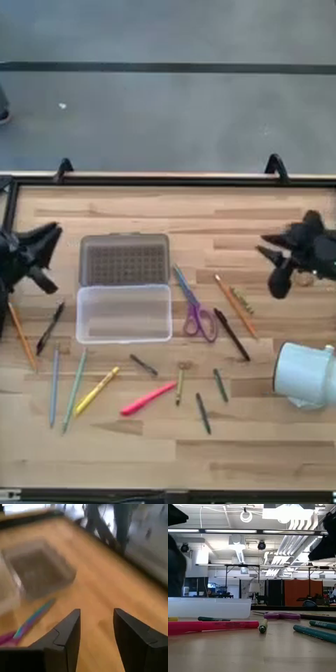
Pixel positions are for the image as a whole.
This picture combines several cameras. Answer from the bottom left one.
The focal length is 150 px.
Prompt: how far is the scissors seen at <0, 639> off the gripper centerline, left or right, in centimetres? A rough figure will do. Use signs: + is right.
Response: -16

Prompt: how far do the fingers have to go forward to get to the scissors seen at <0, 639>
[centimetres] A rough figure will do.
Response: 12

